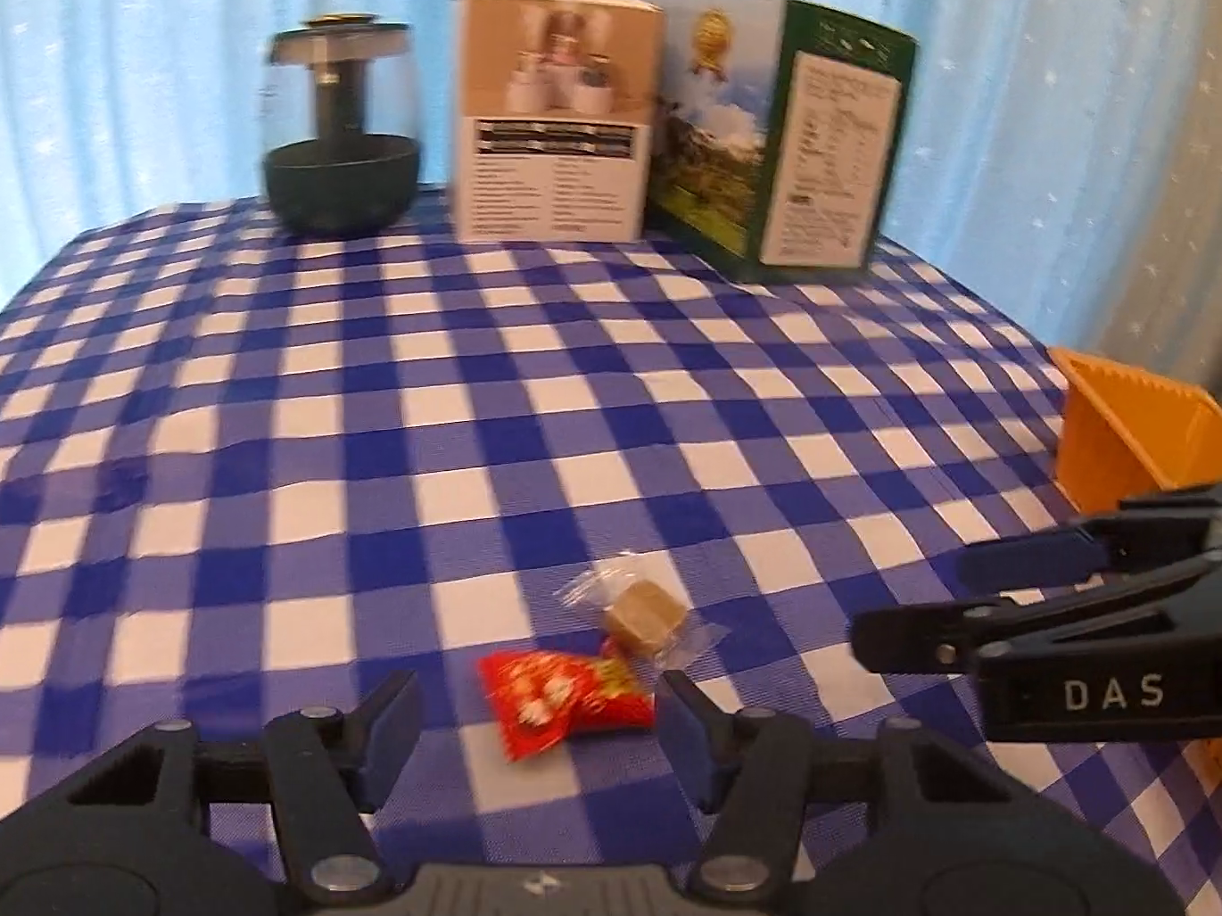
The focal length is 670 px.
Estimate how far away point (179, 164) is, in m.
0.649
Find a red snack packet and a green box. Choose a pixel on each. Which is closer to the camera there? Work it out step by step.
Red snack packet: at (546, 695), depth: about 17.2 cm
Green box: at (779, 123), depth: about 33.7 cm
Compare the depths: 17.2 < 33.7
Closer to the camera: red snack packet
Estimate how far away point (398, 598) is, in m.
0.211
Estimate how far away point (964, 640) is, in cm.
13.5
